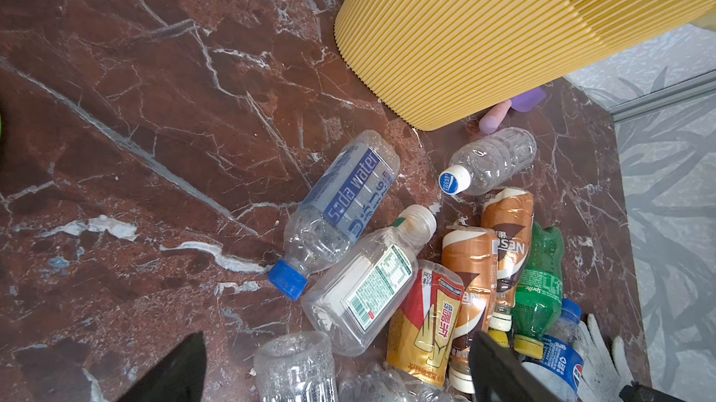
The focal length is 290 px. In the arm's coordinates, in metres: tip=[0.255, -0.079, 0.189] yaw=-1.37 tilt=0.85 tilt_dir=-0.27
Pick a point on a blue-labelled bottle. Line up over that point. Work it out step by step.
Blue-labelled bottle: at (331, 217)
Spot straight below the gripper: (236, 303)
Gap right in the picture ≈ 0.063 m
Gap up in the picture ≈ 0.066 m
Picture right, in the arm's axes = (cos(yaw), sin(yaw)) = (cos(-1.37), sin(-1.37)) = (0.199, -0.980)
Picture up, in the arm's axes = (-sin(yaw), cos(yaw)) = (0.980, 0.199)
Move = gap right × picture right + gap up × picture up = 0.063 × (0.199, -0.980) + 0.066 × (0.980, 0.199) = (0.077, -0.049) m
New position = tip + move = (0.255, -0.079) + (0.077, -0.049) = (0.332, -0.128) m
Length of the move = √(0.077² + (-0.049)²) = 0.091 m
Lined up before the move (within 0.02 m)? 0.091 ≥ 0.02, so no
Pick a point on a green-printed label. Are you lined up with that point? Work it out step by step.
Green-printed label: at (540, 282)
Spot straight below the gripper: (236, 303)
Gap right in the picture ≈ 0.356 m
Gap up in the picture ≈ 0.009 m
Picture right, in the arm's axes = (cos(yaw), sin(yaw)) = (cos(-1.37), sin(-1.37)) = (0.199, -0.980)
Picture up, in the arm's axes = (-sin(yaw), cos(yaw)) = (0.980, 0.199)
Move = gap right × picture right + gap up × picture up = 0.356 × (0.199, -0.980) + 0.009 × (0.980, 0.199) = (0.080, -0.347) m
New position = tip + move = (0.255, -0.079) + (0.080, -0.347) = (0.335, -0.426) m
Length of the move = √(0.080² + (-0.347)²) = 0.356 m
Lined up (within 0.02 m)? 0.356 ≥ 0.02, so no
